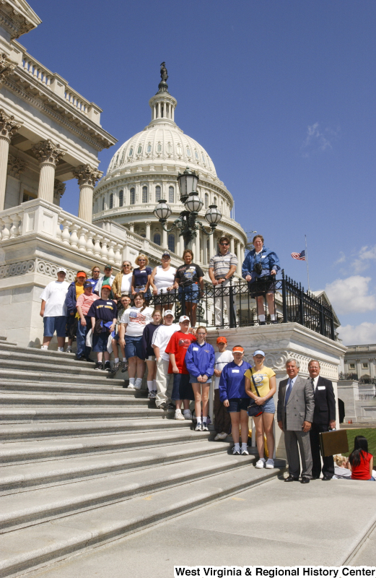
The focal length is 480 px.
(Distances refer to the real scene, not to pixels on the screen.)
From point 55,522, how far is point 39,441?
1.69 meters

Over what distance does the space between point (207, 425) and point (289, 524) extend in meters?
3.96

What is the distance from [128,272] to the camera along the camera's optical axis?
11.1 meters

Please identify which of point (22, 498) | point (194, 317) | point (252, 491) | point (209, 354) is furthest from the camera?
point (194, 317)

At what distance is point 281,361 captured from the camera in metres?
8.20

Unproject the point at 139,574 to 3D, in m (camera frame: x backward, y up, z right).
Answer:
(-3.14, -1.88, -0.32)

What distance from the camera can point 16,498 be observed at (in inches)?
159

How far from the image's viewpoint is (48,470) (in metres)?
4.57

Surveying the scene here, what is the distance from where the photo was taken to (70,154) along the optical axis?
2545cm

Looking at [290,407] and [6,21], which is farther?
[6,21]

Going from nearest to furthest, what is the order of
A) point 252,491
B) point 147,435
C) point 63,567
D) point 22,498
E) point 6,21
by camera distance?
point 63,567
point 22,498
point 252,491
point 147,435
point 6,21

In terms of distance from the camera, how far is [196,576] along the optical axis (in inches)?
123

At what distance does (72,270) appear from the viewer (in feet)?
43.5

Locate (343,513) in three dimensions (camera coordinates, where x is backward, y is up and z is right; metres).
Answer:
(-4.84, -2.28, 1.58)

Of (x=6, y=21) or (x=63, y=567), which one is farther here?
(x=6, y=21)

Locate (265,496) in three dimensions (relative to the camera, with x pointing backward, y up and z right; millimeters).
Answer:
(-5500, -2399, 893)

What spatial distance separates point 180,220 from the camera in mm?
13328

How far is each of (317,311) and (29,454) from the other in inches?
289

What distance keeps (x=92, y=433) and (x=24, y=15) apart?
2197 centimetres

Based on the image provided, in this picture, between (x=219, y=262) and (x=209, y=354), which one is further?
(x=219, y=262)

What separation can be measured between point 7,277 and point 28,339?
202 centimetres

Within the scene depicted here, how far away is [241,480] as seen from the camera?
19.4 feet

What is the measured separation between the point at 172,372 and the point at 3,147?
55.2 feet
